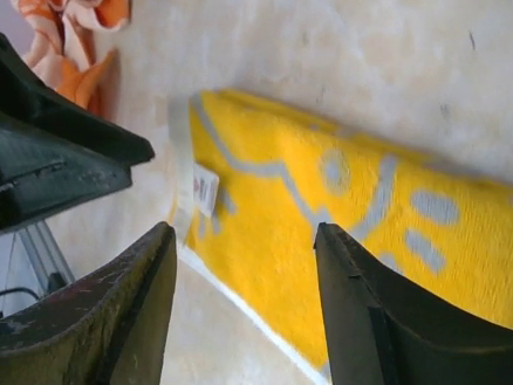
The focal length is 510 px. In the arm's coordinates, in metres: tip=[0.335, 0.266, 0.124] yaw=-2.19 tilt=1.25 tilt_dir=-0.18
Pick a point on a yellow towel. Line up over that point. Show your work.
Yellow towel: pixel (453, 228)
Spot straight below the gripper: (418, 236)
Offset right in the image ≈ 0.016 m
Offset up in the image ≈ 0.003 m
Image right, in the arm's axes = (cos(yaw), sin(yaw)) = (cos(-2.19), sin(-2.19)) = (-0.580, -0.814)
Image up, in the arm's axes = (-sin(yaw), cos(yaw)) = (0.814, -0.580)
Move = offset right × image right + offset up × image up = 0.016 × (-0.580, -0.814) + 0.003 × (0.814, -0.580) = (-0.007, -0.015) m
Goal = tip + move = (0.335, 0.266) + (-0.007, -0.015) = (0.328, 0.251) m
Length of the move = √((-0.007)² + (-0.015)²) = 0.017 m
Lined up to begin with (within 0.02 m)? 0.017 < 0.02, so yes
